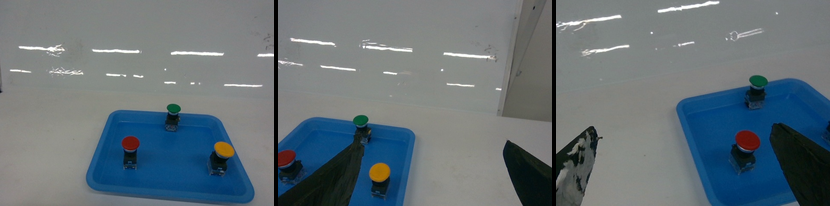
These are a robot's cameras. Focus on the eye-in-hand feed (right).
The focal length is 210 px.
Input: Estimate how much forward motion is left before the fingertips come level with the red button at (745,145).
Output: Approximately 15.9 cm.
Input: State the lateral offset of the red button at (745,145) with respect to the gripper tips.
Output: Right 11.3 cm.
